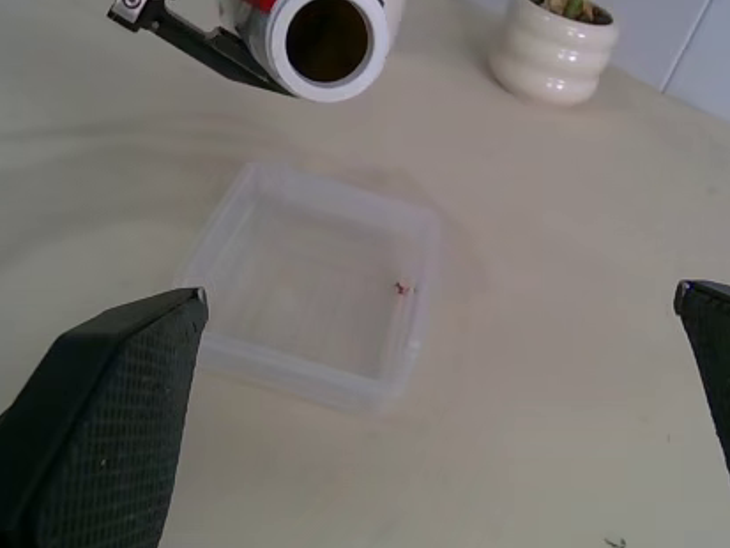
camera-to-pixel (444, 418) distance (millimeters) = 308
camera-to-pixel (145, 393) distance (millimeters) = 80
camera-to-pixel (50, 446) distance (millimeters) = 63
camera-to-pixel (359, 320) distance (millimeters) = 344
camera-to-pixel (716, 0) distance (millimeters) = 634
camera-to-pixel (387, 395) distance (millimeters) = 305
